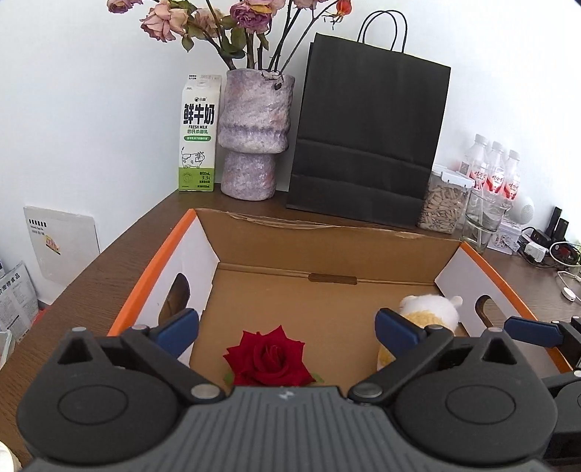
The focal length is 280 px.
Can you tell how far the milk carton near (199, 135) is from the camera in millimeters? 484 mm
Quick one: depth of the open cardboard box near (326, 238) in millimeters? 303 mm
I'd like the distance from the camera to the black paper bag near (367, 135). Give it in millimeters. 454 mm
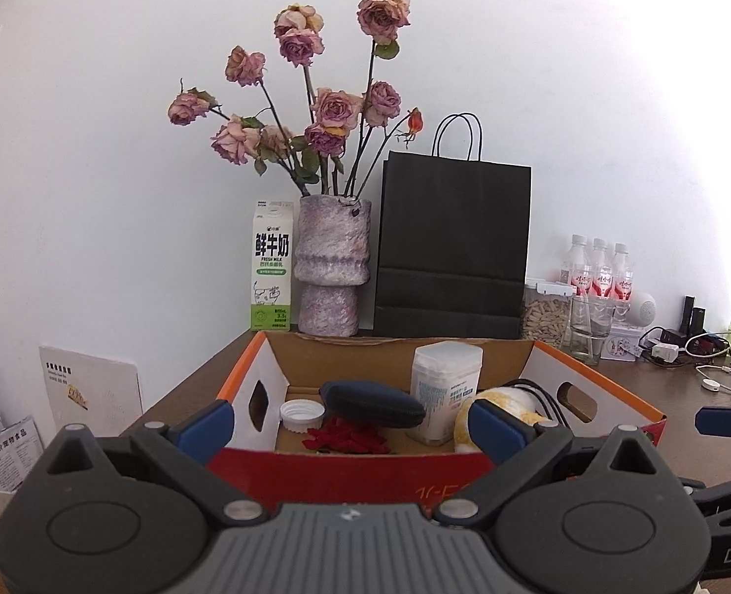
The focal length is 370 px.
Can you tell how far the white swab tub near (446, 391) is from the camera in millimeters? 300 mm
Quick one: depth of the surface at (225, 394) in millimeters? 227 mm
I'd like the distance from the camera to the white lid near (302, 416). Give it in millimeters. 321 mm
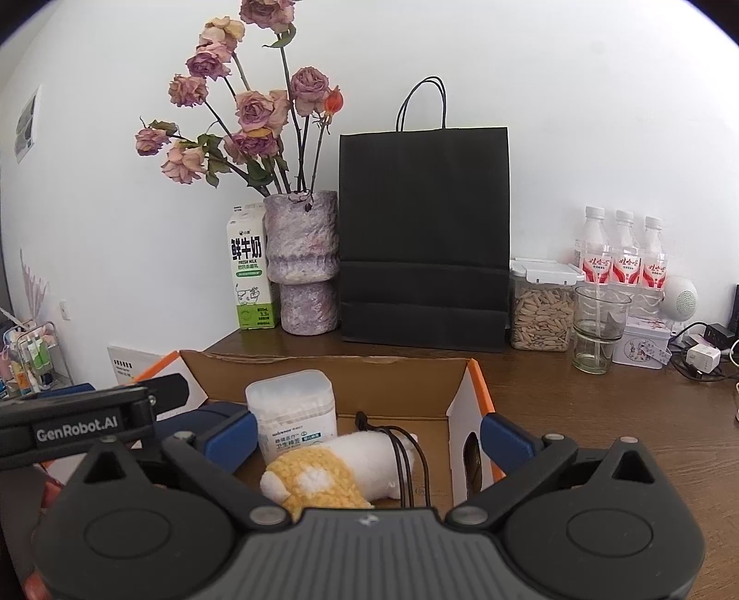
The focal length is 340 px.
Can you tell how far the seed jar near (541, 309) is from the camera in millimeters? 465 mm
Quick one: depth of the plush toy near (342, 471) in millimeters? 213 mm
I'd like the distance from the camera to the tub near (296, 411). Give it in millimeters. 244 mm
